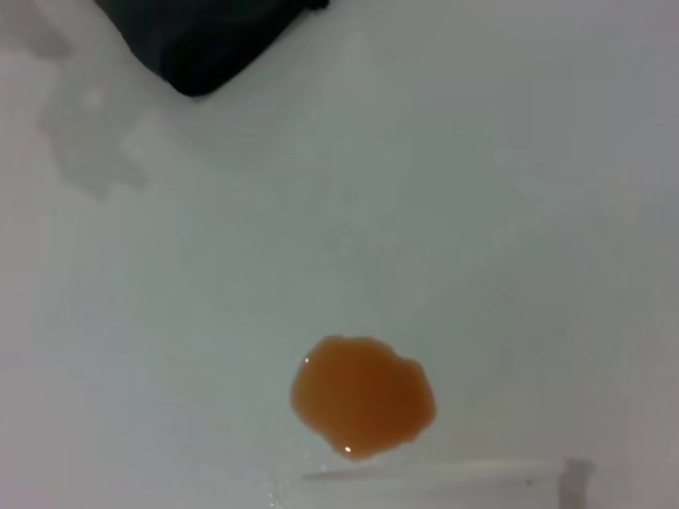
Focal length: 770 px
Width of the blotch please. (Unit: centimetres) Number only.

4.7

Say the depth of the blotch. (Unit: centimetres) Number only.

26.3

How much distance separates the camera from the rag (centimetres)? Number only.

28.6

